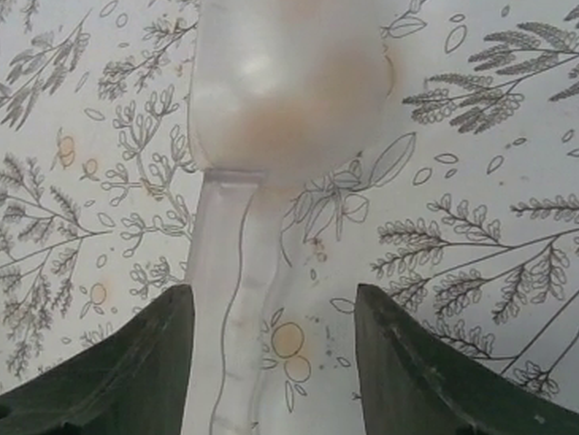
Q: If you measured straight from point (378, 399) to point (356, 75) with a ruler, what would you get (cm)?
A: ~8.7 centimeters
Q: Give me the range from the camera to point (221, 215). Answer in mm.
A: Roughly 188 millimeters from the viewpoint.
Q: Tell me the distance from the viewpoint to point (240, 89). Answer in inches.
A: It's 6.3 inches away.
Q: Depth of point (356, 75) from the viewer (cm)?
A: Somewhere near 16.6 centimeters.
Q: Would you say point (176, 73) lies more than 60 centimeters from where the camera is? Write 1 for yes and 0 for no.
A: 0
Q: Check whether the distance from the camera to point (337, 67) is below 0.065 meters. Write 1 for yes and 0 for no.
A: 0
